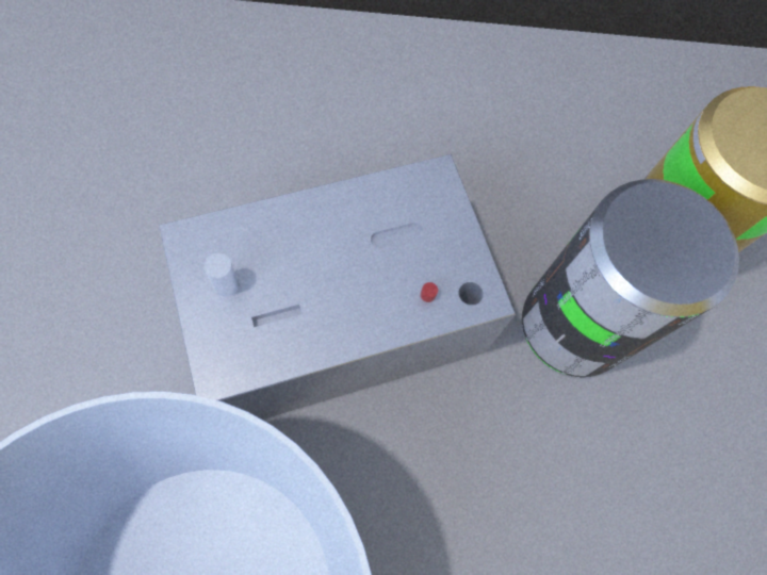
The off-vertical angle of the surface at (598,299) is 0°.
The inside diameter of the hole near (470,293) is 12 millimetres.
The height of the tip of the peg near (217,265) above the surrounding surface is 24 millimetres.
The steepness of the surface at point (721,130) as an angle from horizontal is 0°.
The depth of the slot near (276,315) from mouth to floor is 6 millimetres.
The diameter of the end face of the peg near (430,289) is 8 millimetres.
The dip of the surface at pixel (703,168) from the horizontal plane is 90°.
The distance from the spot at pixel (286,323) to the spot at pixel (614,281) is 149 millimetres.
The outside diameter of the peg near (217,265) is 12 millimetres.
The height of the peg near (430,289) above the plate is 7 millimetres.
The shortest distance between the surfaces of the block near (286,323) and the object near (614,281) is 25 millimetres.
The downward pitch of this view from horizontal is 69°.
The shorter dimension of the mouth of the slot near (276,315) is 5 millimetres.
